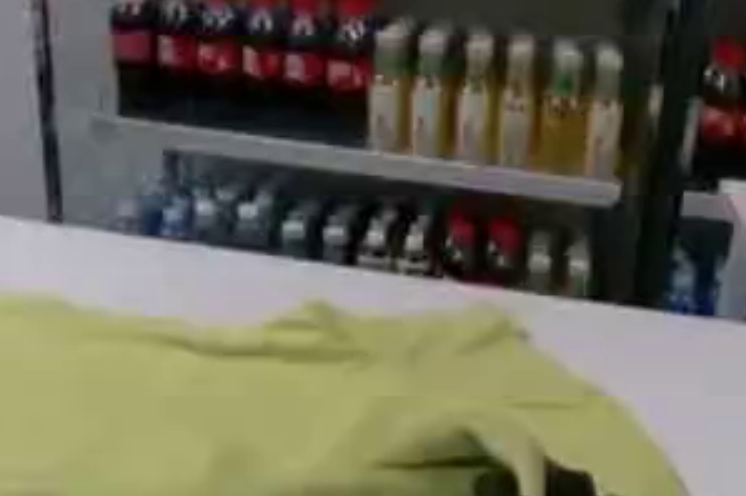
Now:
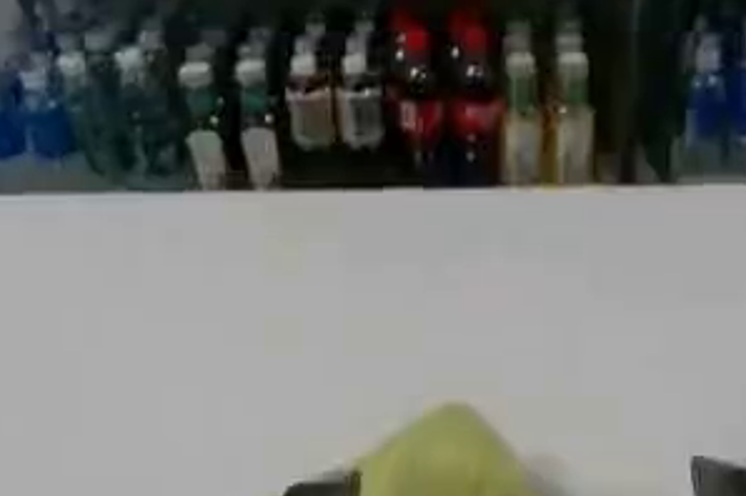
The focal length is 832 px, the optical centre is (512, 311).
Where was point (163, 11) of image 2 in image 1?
[275, 183]
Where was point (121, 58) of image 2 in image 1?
[240, 210]
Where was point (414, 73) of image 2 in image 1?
[458, 256]
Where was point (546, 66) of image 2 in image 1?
[559, 266]
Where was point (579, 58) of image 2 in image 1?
[584, 265]
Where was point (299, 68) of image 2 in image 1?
[371, 239]
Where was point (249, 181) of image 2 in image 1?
hidden
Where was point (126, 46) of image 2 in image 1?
[245, 202]
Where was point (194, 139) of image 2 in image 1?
hidden
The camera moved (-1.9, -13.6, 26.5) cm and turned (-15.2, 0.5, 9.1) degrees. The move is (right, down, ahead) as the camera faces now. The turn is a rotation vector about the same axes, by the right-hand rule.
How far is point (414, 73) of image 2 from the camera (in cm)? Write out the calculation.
In image 1: (458, 256)
Lens distortion: small
Corrected for the turn = (458, 256) rotated by (15.2, -0.5, -9.1) degrees = (421, 36)
Parallax in y = 36 - 73 = -37 px
Pixels from centre = 36 - 311 = -275 px
Depth = (focal length * move down - pixels from centre * move ahead) / parallax = (832 * (-13.6) - (-275) * 26.5) / (-37) = (-11315.2 - (-7287.5)) / (-37) = -4027.7 / (-37) = 108.9 cm
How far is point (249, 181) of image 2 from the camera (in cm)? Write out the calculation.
In image 1: hidden, so can't triangulate
Depth by eye ≈ 118.8 cm
